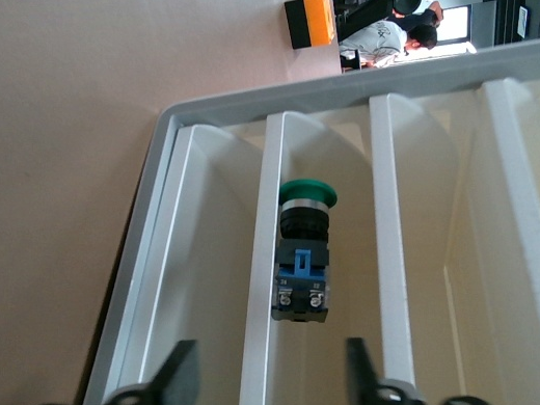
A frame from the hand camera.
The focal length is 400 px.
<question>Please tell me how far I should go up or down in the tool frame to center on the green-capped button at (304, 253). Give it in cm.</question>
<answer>Move 3.2 centimetres up.</answer>
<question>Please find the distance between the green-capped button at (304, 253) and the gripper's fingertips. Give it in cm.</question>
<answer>6.4 centimetres from the fingertips.</answer>
